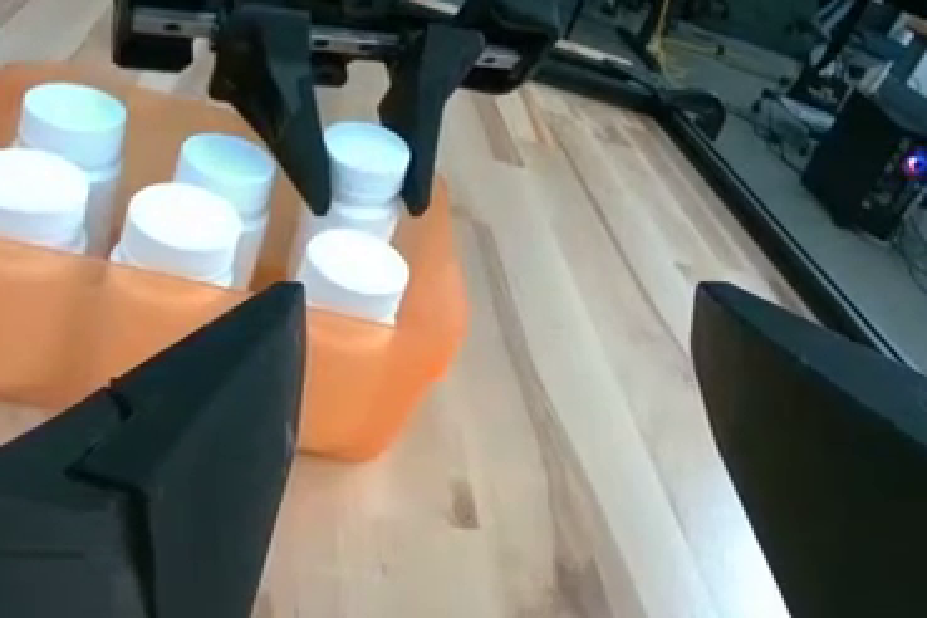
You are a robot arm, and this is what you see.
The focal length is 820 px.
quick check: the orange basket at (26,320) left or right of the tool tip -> left
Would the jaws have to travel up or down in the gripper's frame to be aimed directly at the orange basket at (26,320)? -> down
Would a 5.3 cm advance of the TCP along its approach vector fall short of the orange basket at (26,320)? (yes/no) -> yes
